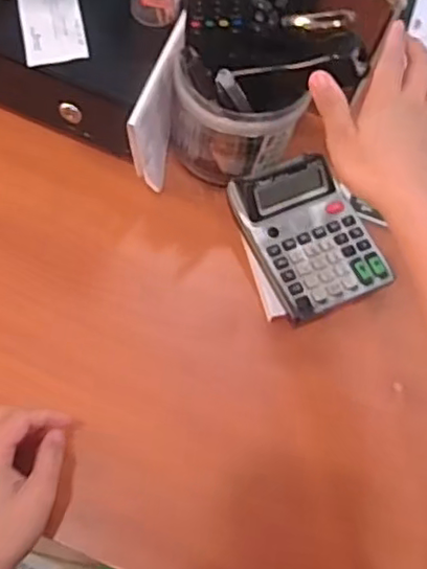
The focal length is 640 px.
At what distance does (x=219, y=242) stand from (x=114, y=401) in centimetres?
17.1

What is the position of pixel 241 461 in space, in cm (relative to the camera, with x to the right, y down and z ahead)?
(2.1, 13.9, 50.6)

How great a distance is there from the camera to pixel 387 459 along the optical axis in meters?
0.526

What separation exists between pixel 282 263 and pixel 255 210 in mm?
51

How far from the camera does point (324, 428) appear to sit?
1.726 ft

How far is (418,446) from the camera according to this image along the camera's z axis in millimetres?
529

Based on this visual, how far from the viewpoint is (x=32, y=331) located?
0.526 meters

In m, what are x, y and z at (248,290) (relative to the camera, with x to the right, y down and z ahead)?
(0.029, 0.005, 0.559)

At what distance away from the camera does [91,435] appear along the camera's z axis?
0.501 m

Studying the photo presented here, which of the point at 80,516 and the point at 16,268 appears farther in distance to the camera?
the point at 16,268

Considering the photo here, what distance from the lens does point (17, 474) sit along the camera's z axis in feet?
1.390

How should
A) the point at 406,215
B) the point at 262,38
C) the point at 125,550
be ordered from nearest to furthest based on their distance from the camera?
the point at 406,215
the point at 125,550
the point at 262,38

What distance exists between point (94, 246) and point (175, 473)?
8.15 inches

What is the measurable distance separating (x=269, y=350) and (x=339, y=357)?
6.1cm

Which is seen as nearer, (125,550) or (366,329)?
(125,550)

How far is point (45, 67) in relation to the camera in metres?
0.521

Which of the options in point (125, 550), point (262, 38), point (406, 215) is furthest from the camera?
point (262, 38)

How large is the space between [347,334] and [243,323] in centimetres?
9.0

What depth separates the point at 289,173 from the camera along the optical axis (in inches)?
21.92

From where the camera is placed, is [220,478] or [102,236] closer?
[220,478]

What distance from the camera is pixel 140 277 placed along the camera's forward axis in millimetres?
557

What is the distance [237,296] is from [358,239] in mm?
114

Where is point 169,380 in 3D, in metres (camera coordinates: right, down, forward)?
(-0.038, 0.080, 0.530)
